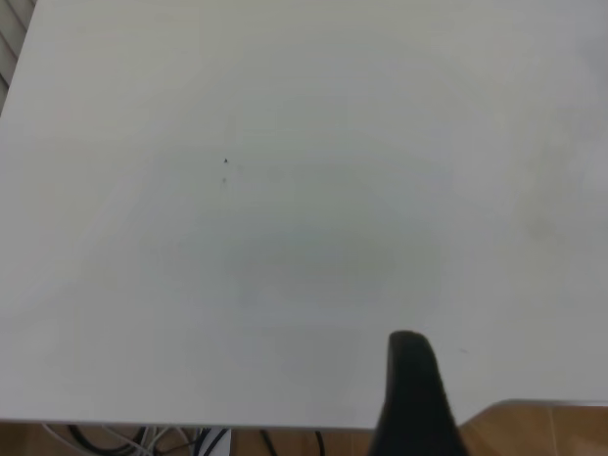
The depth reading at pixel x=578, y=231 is 53 cm.
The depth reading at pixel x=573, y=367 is 48 cm.
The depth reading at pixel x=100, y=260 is 53 cm.
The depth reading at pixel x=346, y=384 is 47 cm.
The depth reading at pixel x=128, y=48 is 63 cm.
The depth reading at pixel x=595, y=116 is 58 cm.
